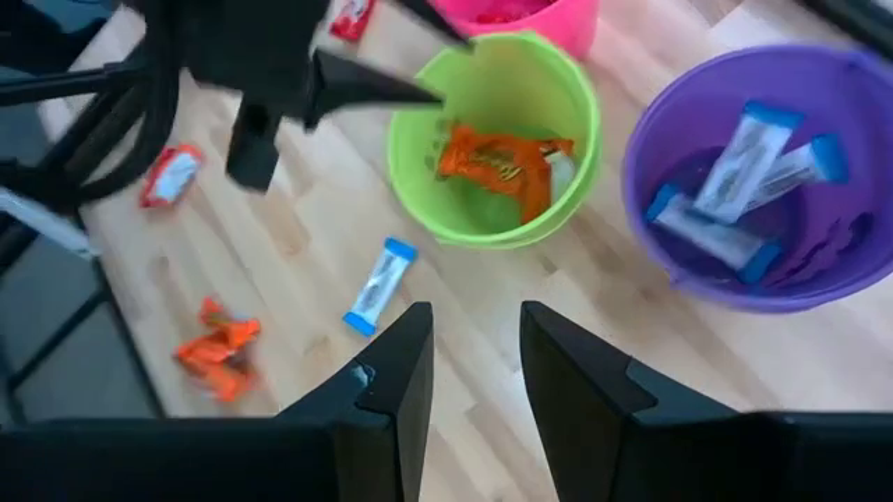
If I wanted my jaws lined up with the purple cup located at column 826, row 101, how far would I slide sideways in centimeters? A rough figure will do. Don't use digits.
Twenty-two centimetres to the right.
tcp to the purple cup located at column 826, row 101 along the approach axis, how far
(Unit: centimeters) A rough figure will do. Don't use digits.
Eighteen centimetres.
